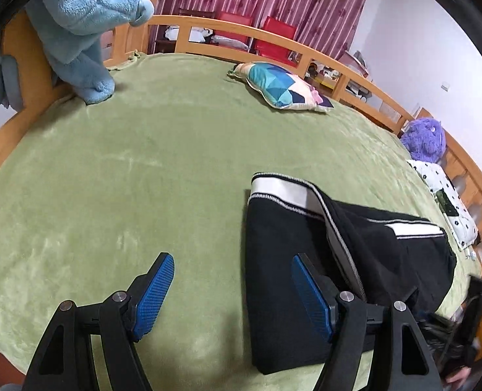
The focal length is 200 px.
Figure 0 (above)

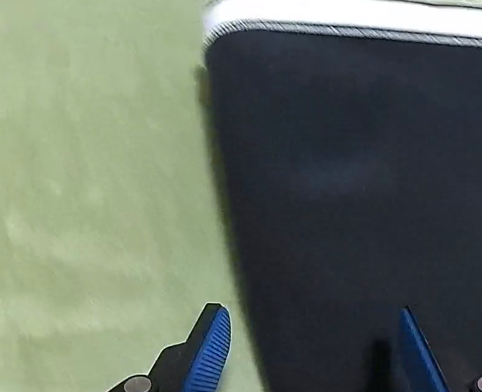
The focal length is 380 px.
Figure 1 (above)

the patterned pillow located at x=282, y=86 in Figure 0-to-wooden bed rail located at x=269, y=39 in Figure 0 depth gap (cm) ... 20.0
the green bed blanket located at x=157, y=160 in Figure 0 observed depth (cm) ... 30.2
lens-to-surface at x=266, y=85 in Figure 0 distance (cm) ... 59.9
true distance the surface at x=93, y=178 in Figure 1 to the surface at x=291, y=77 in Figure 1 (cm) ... 13.0
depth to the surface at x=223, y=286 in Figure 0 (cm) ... 19.7
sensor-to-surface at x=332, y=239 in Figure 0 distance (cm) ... 22.7
